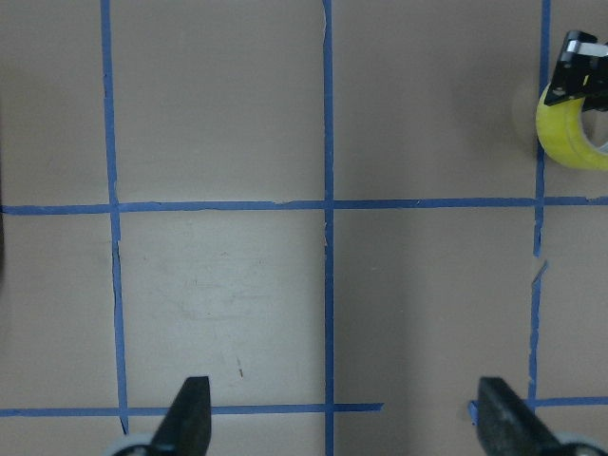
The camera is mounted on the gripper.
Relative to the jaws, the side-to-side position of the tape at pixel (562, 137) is 23.5 cm to the right.
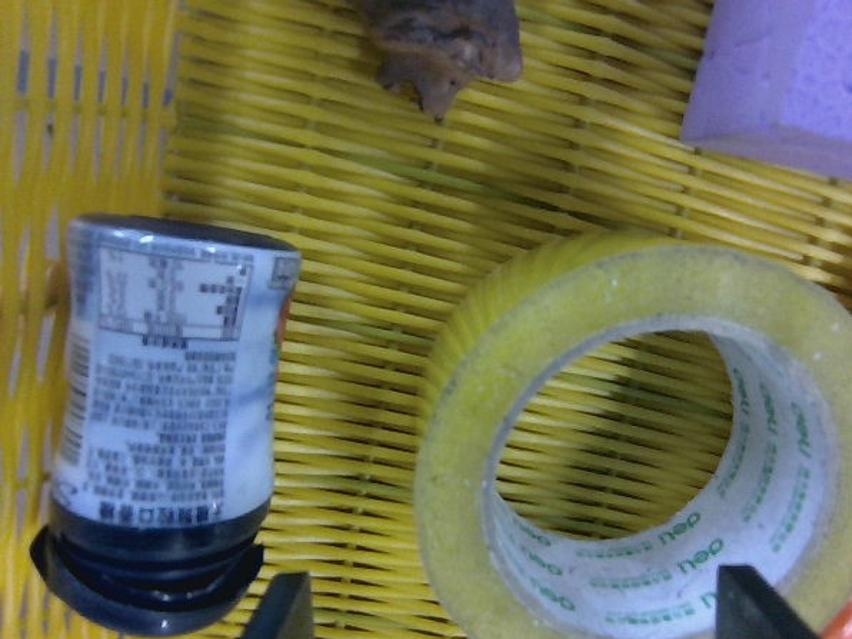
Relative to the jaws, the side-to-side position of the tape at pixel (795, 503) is 7.1 cm to the right.
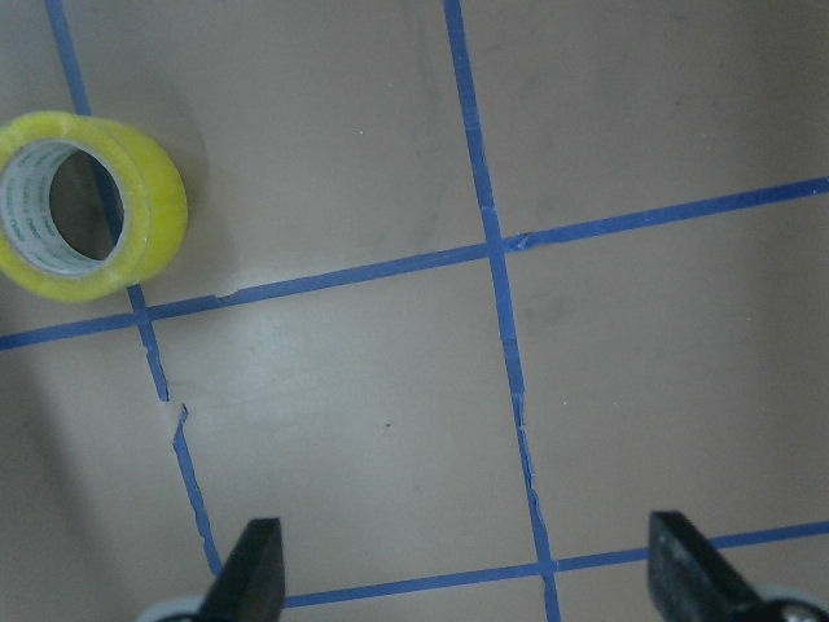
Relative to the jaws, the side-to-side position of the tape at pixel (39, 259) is 24.7 cm to the left.
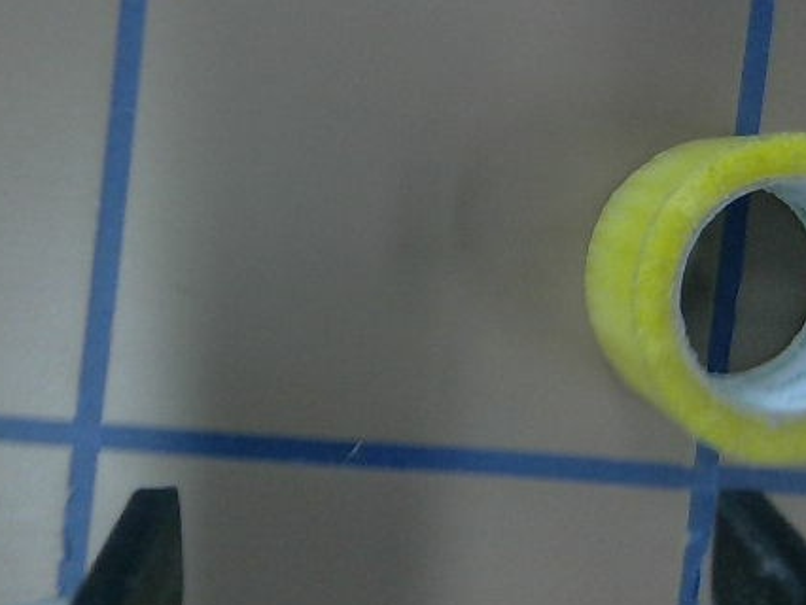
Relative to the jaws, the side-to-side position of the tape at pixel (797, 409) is 13.6 cm to the right.
